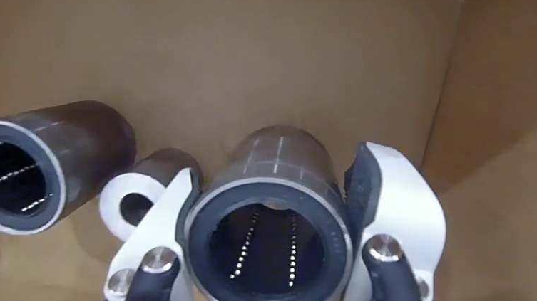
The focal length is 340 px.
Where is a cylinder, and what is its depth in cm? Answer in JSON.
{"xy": [23, 171], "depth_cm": 16.4}
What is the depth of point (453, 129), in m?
0.163
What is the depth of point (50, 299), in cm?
22.6
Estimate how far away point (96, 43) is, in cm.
18.5
